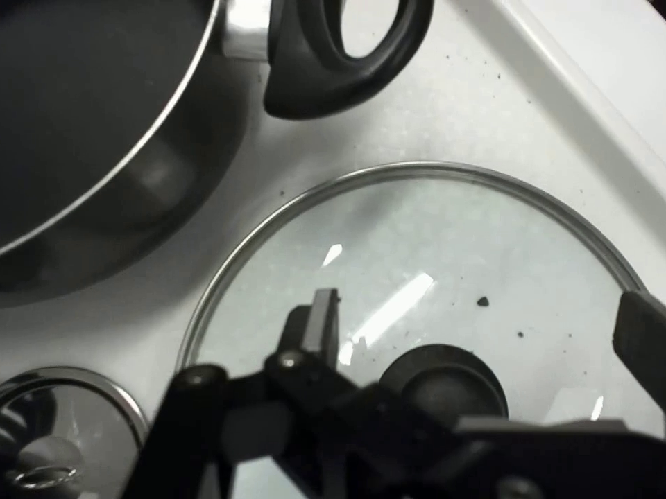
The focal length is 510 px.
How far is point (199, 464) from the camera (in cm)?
8.4
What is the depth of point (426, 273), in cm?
27.5
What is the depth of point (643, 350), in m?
0.146
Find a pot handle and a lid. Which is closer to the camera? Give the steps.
Pot handle: at (321, 80), depth ≈ 17.3 cm
Lid: at (50, 435), depth ≈ 25.7 cm
Depths: 17.3 < 25.7
Closer: pot handle
